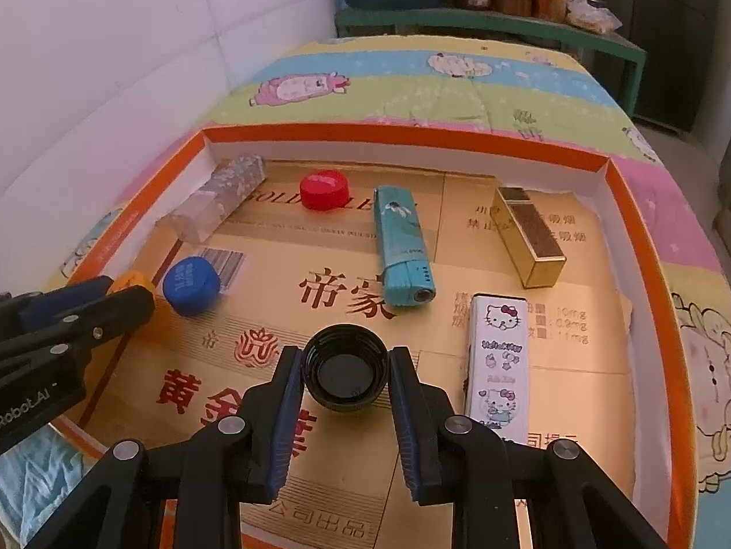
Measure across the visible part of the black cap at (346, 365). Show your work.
Physical span: about 3.1 cm
Endpoints: (346, 324), (346, 412)
Span in pixels = 412 - 324 = 88 px
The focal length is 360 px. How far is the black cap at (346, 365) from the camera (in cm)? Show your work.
Depth = focal length * physical span / span in pixels = 360 * 3.1 / 88 = 12.7 cm
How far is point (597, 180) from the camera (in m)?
0.189
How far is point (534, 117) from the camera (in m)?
0.288
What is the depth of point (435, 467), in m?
0.065
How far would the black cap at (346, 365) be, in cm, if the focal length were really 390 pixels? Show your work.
Depth = focal length * physical span / span in pixels = 390 * 3.1 / 88 = 13.7 cm
